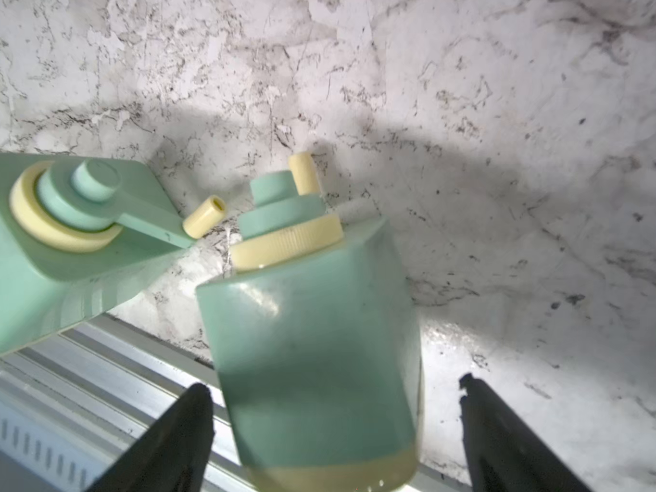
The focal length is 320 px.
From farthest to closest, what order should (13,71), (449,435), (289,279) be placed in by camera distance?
1. (13,71)
2. (449,435)
3. (289,279)

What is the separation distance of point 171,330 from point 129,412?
0.07m

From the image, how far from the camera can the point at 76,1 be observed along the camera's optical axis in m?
0.18

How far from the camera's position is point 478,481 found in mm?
90

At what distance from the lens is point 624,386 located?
13.7 centimetres

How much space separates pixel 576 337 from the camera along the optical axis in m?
0.14

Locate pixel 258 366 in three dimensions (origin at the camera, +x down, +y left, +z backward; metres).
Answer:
(0.031, 0.019, -0.093)

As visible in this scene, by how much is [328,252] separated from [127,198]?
99 millimetres

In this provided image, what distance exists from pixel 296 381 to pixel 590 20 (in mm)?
163

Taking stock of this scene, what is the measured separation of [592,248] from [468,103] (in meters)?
0.08

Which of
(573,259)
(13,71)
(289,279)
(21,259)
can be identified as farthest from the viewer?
(13,71)

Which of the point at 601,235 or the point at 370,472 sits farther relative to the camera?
the point at 601,235

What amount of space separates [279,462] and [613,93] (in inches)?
6.69

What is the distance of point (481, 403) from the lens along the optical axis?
0.09 metres

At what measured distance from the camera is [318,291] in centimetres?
8.7

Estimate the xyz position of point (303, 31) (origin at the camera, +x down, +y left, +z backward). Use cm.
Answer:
(-9.6, 1.2, -14.8)

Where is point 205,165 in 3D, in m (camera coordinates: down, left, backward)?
(-0.042, 0.067, -0.175)

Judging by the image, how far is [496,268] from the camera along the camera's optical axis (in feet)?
0.47

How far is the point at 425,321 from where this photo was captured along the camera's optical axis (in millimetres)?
156

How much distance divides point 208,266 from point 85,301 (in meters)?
0.06

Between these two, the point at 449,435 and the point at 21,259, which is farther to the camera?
the point at 449,435

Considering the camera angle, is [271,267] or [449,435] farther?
[449,435]

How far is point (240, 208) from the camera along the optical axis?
0.570 feet
